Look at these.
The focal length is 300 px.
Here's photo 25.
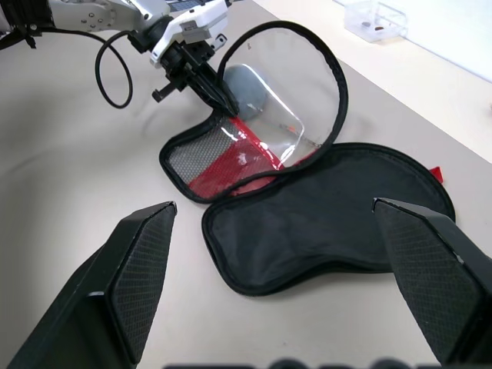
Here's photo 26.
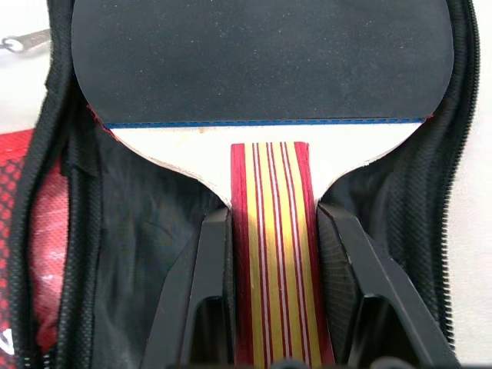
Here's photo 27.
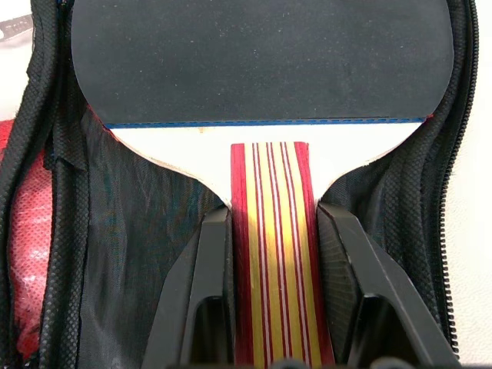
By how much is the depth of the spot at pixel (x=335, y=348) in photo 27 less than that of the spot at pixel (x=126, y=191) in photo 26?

50 millimeters

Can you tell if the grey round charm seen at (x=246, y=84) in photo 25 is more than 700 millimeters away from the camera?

Nope

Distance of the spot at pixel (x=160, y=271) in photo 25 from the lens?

Approximately 89 millimeters

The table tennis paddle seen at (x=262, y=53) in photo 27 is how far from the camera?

Approximately 112 millimeters

